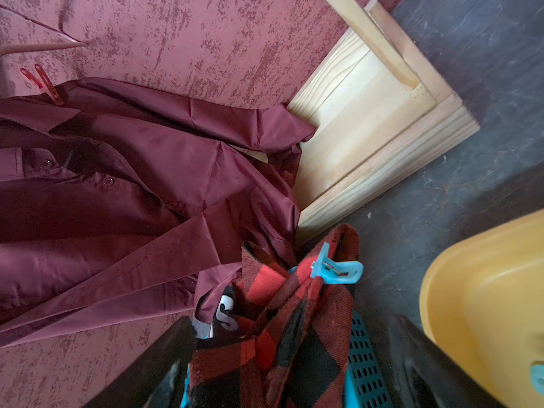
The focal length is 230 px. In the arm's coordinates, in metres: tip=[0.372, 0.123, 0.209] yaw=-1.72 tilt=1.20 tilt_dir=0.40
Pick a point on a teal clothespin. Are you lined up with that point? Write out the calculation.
Teal clothespin: pixel (337, 272)
Going straight down, the gripper lands at: (442, 327)
Gap right in the picture ≈ -0.032 m
Gap up in the picture ≈ 0.034 m
Picture right, in the arm's axes = (cos(yaw), sin(yaw)) = (cos(-1.72), sin(-1.72)) = (-0.149, -0.989)
Picture up, in the arm's axes = (-sin(yaw), cos(yaw)) = (0.989, -0.149)
Move = gap right · picture right + gap up · picture up = -0.032 · (-0.149, -0.989) + 0.034 · (0.989, -0.149) = (0.038, 0.027) m
Target = tip + move = (0.372, 0.123) + (0.038, 0.027) = (0.410, 0.150) m
Distance to move = √(0.038² + 0.027²) = 0.047 m
Lined up (within 0.02 m)? 0.047 ≥ 0.02, so no
